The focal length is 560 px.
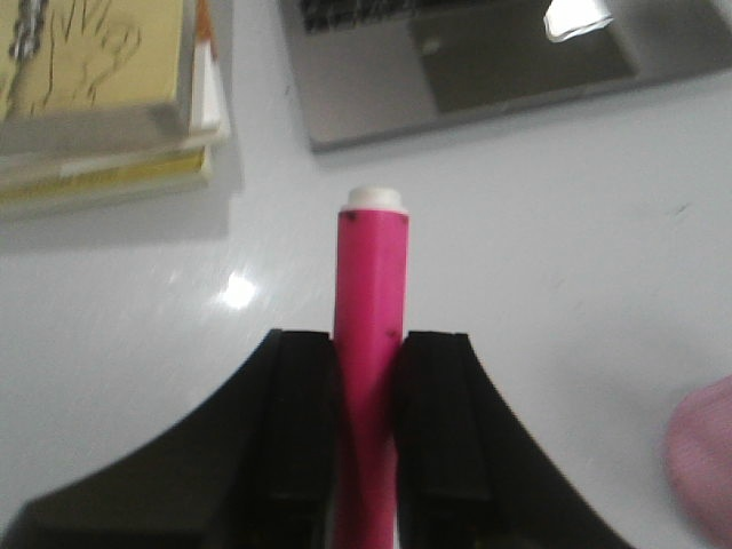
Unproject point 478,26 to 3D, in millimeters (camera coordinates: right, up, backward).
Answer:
(78, 155, -394)

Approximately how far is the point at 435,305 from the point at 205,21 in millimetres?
231

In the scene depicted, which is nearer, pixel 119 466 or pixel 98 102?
pixel 119 466

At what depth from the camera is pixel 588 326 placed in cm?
30.5

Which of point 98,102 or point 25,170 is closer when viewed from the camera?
point 98,102

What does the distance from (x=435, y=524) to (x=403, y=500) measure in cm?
1.8

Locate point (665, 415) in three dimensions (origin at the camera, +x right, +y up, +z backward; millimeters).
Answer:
(149, -84, -284)

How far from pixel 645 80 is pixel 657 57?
22mm

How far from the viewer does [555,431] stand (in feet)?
0.918

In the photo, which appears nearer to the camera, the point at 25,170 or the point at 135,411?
the point at 135,411

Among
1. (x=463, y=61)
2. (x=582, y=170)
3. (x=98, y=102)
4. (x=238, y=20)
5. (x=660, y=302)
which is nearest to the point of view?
(x=98, y=102)

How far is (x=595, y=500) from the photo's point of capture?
26.6cm

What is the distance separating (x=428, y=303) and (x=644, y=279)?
0.404 feet

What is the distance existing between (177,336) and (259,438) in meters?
0.235

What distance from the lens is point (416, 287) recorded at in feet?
1.035

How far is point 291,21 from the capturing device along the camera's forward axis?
39.6 cm

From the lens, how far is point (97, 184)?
32.7 centimetres

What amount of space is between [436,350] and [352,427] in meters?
0.022

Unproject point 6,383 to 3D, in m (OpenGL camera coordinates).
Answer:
(-0.184, -0.069, -0.289)

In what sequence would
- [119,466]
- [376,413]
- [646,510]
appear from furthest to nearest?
[646,510] > [376,413] > [119,466]

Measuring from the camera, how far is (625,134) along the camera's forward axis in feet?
1.198

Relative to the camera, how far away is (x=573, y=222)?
33.5 centimetres

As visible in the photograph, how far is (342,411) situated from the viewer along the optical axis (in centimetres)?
10.8
